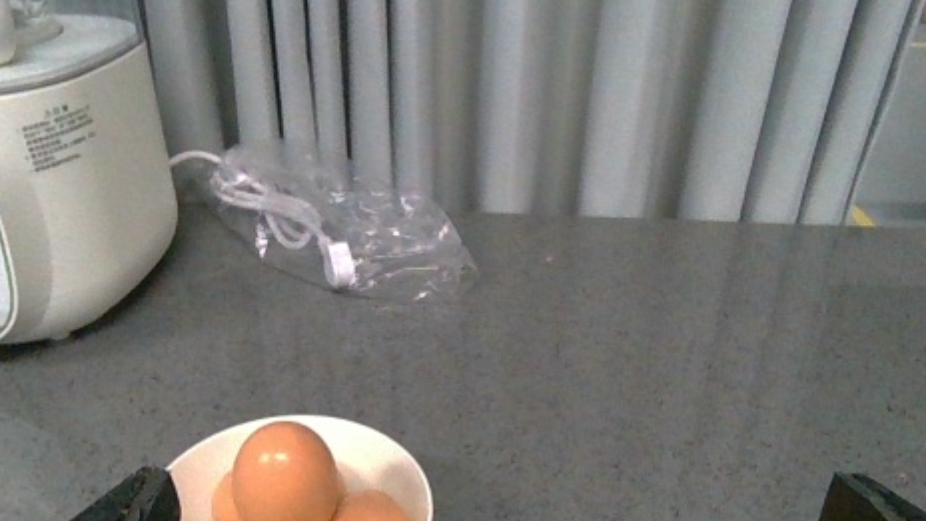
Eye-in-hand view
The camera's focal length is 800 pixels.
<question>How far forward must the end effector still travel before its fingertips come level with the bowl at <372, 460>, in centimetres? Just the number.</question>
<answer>20.8</answer>
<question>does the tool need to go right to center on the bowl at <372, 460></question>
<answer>No</answer>
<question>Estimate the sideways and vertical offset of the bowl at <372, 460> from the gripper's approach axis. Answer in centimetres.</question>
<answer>3.1 to the left; 17.2 down</answer>
